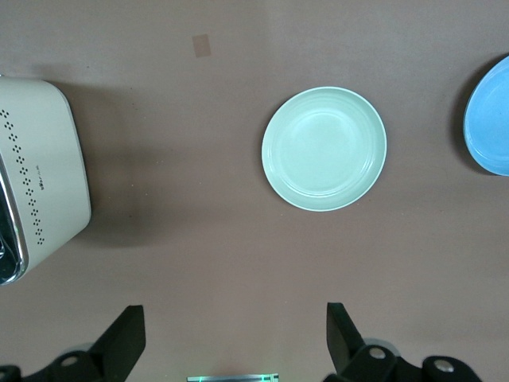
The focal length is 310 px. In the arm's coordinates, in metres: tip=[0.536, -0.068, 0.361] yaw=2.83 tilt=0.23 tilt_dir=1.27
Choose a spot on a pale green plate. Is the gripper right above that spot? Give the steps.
Pale green plate: pixel (324, 147)
Going straight down, the gripper lands at: (249, 163)
Error right in the image ≈ 0.122 m
Error up in the image ≈ 0.025 m
Image right, in the arm's axes = (cos(yaw), sin(yaw)) = (cos(2.83), sin(2.83)) = (-0.952, 0.307)
Image up, in the arm's axes = (-sin(yaw), cos(yaw)) = (-0.307, -0.952)
Move = error right * image right + error up * image up = 0.122 * (-0.952, 0.307) + 0.025 * (-0.307, -0.952) = (-0.124, 0.014) m
Target = tip + move = (0.536, -0.068) + (-0.124, 0.014) = (0.412, -0.054) m
Distance to move = sqrt((-0.124)^2 + 0.014^2) = 0.125 m
Lined up (within 0.02 m)? 0.125 >= 0.02, so no
